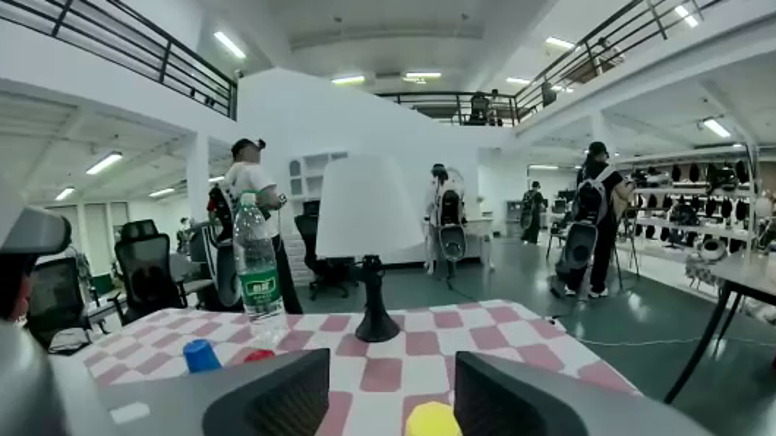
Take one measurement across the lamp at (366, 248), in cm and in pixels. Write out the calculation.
Real size ≈ 14.2 cm
Edges: (316, 248), (400, 248)
Apparent size = 400 - 316 = 84 px
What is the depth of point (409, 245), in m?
0.351
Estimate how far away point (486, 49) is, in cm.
401.2
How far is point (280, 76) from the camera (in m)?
2.635
